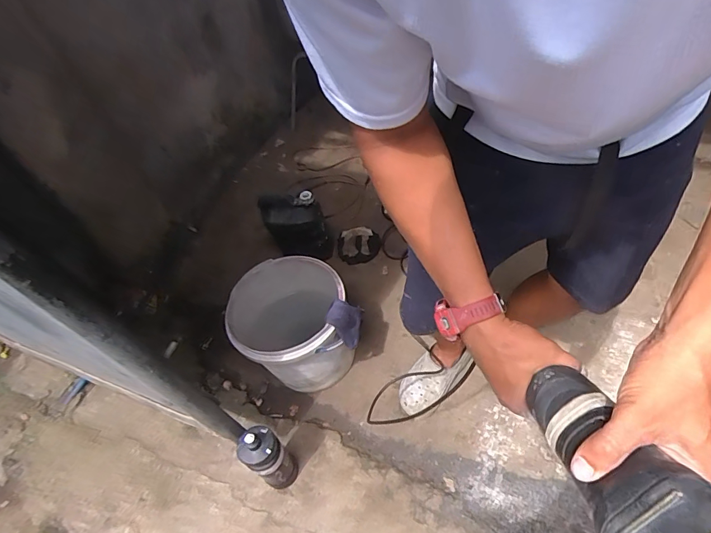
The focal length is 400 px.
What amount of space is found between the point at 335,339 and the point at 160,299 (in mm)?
785

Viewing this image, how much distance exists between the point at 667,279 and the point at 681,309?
1.114 metres

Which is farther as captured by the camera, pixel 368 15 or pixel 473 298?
pixel 473 298

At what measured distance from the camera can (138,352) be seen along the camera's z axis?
61.8cm

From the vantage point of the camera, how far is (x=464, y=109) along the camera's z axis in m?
0.519

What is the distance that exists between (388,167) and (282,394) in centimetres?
97.0

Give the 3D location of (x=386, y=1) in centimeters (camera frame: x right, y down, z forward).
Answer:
(2.1, -16.9, 25.6)

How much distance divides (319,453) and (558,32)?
1.079 m

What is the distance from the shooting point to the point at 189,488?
41.93 inches

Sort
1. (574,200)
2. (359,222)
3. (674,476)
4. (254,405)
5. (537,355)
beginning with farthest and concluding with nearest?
(359,222)
(254,405)
(574,200)
(537,355)
(674,476)

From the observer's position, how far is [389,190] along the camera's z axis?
423 millimetres

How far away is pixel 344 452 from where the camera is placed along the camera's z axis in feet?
3.522

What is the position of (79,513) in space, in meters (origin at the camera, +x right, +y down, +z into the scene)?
(-0.676, 0.611, 1.058)

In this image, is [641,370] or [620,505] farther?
[641,370]

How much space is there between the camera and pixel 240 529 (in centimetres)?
98.6

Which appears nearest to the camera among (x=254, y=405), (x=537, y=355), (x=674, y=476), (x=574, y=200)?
(x=674, y=476)

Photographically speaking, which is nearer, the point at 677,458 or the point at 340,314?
the point at 677,458

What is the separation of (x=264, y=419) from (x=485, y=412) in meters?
0.611

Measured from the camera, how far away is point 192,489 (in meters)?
1.064

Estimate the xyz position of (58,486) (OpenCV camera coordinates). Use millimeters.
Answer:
(-757, 566, 1104)

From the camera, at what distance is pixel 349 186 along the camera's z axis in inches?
68.79

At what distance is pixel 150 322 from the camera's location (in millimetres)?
1403

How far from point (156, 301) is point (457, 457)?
1102 millimetres
